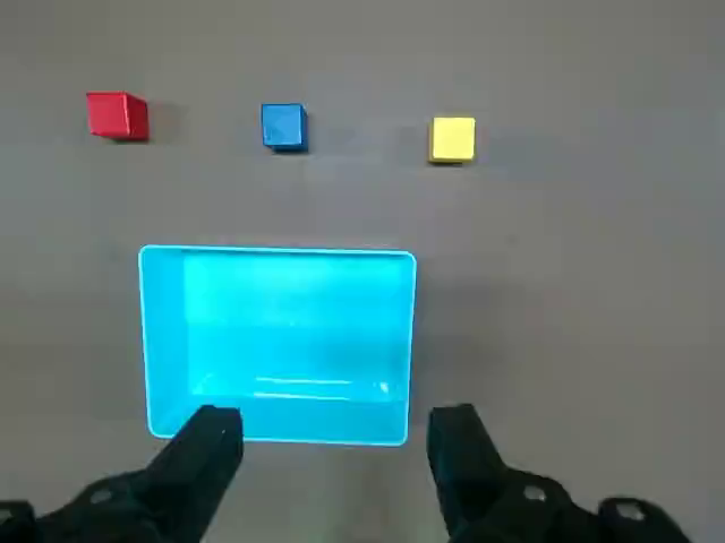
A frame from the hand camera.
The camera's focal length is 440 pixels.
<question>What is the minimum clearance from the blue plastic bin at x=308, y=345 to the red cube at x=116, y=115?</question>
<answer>136 mm</answer>
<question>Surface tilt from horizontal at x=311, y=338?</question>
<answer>0°</answer>
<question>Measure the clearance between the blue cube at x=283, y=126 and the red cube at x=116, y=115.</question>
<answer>158 mm</answer>
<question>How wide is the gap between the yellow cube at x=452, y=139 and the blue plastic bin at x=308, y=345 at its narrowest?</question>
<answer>120 mm</answer>
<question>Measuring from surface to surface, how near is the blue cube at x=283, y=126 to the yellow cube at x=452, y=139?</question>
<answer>151 mm</answer>
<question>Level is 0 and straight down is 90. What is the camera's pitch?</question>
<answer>81°</answer>
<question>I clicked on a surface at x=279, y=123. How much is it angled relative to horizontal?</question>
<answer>2°</answer>
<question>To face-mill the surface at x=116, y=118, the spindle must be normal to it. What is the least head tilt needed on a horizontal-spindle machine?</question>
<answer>89°</answer>
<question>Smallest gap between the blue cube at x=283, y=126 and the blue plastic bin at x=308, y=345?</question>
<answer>126 mm</answer>
